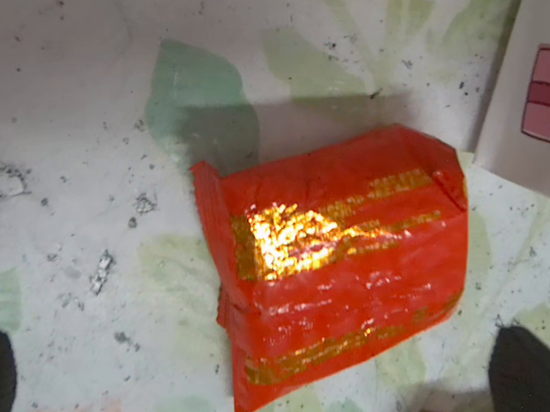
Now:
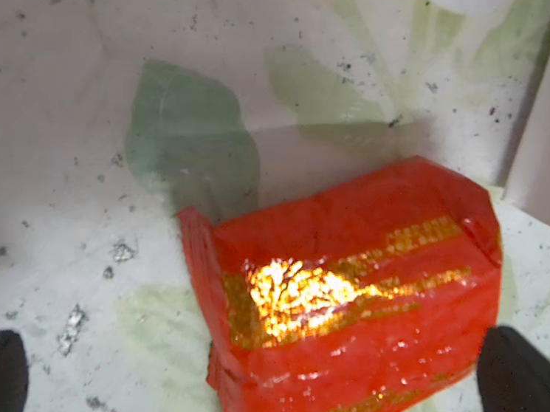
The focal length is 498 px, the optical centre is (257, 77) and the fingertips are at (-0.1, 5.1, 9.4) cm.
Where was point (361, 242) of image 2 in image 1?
[346, 189]
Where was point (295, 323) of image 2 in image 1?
[291, 258]
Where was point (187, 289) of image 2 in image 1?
[199, 239]
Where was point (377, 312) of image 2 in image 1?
[361, 249]
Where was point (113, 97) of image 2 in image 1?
[135, 71]
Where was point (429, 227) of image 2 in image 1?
[404, 177]
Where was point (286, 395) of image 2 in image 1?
[285, 323]
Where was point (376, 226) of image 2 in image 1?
[359, 176]
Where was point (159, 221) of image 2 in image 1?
[174, 179]
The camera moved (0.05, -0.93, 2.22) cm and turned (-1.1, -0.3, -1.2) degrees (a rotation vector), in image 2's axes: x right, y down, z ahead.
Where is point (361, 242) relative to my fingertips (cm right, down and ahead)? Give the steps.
In image 1: (346, 189)
Lens distortion: small
Corrected for the turn = (346, 189) rotated by (1.1, 0.3, 1.2) degrees = (346, 181)
Shift in y = 181 - 242 = -61 px
Pixels from centre = 181 - 77 = 104 px
Depth = (focal length * move down - pixels from centre * move ahead) / shift = (498 * (-0.93) - 104 * 2.22) / (-61) = (-463.14 - 230.88) / (-61) = -694.02 / (-61) = 11.4 cm
Right of the camera ≈ 2.4 cm
Down from the camera ≈ 3.5 cm
From the fingertips = (right, down, depth) - fingertips = (2.4, 3.5, 11.4) - (-0.1, 5.1, 9.4) = (2.5, -1.6, 2.0) cm
Would closing now pinch that exact spot? no
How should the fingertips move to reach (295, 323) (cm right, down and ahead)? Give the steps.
In image 1: (291, 258)
Lens distortion: small
Corrected for the turn = (291, 258) rotated by (1.1, 0.3, 1.2) degrees = (290, 248)
Shift in y = 248 - 323 = -75 px
Pixels from centre = 248 - 77 = 171 px
Depth = (focal length * move down - pixels from centre * move ahead) / shift = (498 * (-0.93) - 171 * 2.22) / (-75) = (-463.14 - 379.62) / (-75) = -842.76 / (-75) = 11.2 cm
Right of the camera ≈ 0.9 cm
Down from the camera ≈ 5.2 cm
From the fingertips = (right, down, depth) - fingertips = (0.9, 5.2, 11.2) - (-0.1, 5.1, 9.4) = (1.0, 0.1, 1.8) cm
Would closing now pinch that exact spot? no
